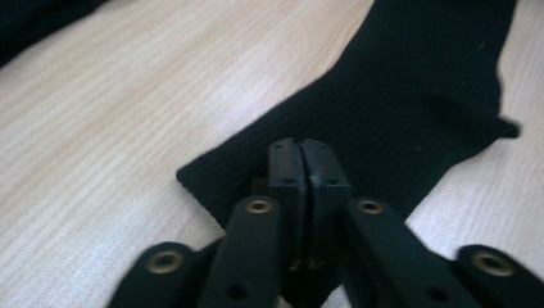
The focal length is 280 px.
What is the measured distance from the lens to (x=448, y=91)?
13.9cm

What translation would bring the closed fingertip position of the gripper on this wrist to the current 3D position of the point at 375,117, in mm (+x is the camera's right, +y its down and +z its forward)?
(37, -24, 11)

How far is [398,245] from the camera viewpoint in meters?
0.058

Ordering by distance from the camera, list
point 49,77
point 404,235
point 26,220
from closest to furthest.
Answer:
point 404,235, point 26,220, point 49,77

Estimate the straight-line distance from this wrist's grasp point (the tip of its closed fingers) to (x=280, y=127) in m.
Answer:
0.020

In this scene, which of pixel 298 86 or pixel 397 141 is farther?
pixel 298 86

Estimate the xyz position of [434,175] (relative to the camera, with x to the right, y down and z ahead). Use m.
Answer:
(0.064, 0.008, 0.109)

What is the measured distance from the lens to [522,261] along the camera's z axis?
0.108 metres

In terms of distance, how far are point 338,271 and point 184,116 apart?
0.096 m

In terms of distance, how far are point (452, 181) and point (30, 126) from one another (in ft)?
0.626

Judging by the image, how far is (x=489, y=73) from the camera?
16.0cm

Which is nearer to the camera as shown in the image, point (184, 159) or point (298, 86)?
point (184, 159)

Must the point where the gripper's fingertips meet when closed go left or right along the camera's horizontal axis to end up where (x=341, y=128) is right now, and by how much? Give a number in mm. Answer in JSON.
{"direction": "right", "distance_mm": 20}

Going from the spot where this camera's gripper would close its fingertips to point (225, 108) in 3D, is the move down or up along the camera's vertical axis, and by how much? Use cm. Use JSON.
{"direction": "up", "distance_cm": 3.0}

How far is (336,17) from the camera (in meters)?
0.179

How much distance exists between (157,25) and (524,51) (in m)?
0.226

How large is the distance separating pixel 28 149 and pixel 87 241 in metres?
0.053

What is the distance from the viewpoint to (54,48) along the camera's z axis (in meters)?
0.150

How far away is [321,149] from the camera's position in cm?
9.5

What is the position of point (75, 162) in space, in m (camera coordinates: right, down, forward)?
(-0.084, 0.003, 0.118)

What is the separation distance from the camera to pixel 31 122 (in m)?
0.126

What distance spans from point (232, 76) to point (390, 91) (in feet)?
0.266

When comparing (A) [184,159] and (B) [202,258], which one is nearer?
(B) [202,258]

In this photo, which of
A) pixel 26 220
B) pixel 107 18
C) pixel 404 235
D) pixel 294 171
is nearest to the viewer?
pixel 404 235

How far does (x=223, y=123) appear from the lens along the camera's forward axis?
0.133 m

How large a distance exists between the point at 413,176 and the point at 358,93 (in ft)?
0.165

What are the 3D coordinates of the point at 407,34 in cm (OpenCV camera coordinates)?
(8.2, -7.3, 16.8)
